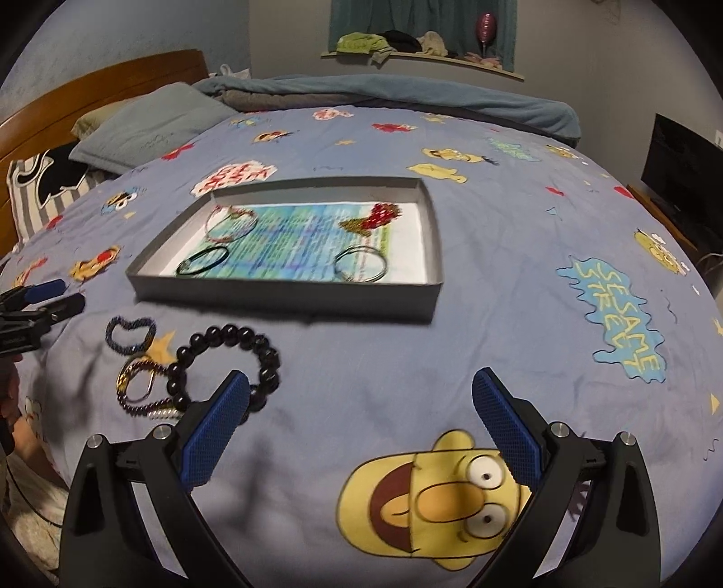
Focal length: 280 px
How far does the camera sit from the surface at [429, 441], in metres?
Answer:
Roughly 0.137 m.
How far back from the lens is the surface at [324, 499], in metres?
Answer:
Roughly 0.120 m.
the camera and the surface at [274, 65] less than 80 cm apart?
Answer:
No.
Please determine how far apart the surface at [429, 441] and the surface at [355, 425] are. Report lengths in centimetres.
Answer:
Roughly 4.2 cm.
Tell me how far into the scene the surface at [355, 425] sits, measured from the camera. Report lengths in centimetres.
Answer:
Roughly 14.6 cm.
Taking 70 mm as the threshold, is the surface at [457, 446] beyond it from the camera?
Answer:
Yes.
